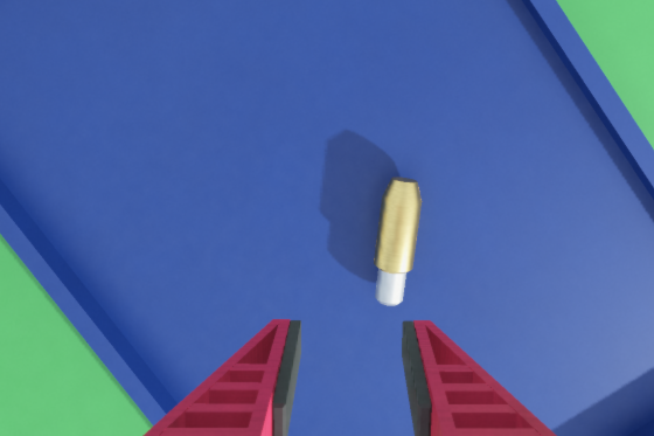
The camera is separated from the plug by 21 cm.
From the fingertips, the distance to the tray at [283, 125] comes to 10 cm.
For the fingers to line up with the surface at [307, 406], the hand should shift 2 cm to the left.
